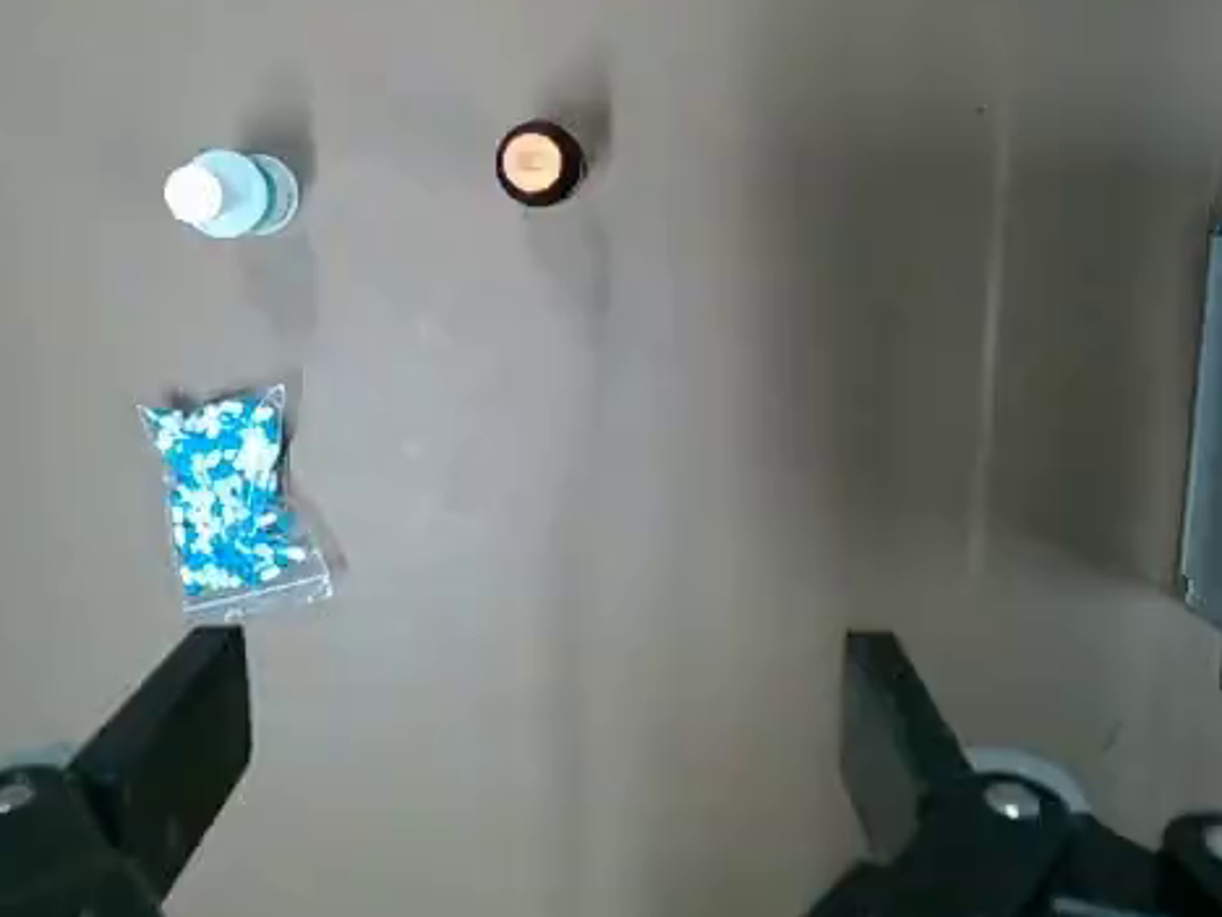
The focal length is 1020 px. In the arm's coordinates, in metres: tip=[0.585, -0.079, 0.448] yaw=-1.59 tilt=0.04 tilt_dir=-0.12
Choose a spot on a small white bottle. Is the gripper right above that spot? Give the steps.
Small white bottle: at (225, 192)
Spot straight below the gripper: (601, 334)
Offset right in the image ≈ -0.189 m
Offset up in the image ≈ 0.082 m
Image right, in the arm's axes = (cos(yaw), sin(yaw)) = (cos(-1.59), sin(-1.59)) = (-0.019, -1.000)
Image up, in the arm's axes = (-sin(yaw), cos(yaw)) = (1.000, -0.019)
Move = offset right × image right + offset up × image up = -0.189 × (-0.019, -1.000) + 0.082 × (1.000, -0.019) = (0.086, 0.187) m
Goal = tip + move = (0.585, -0.079) + (0.086, 0.187) = (0.671, 0.108) m
Length of the move = √(0.086² + 0.187²) = 0.206 m
Lined up (within 0.02 m)? 0.206 ≥ 0.02, so no
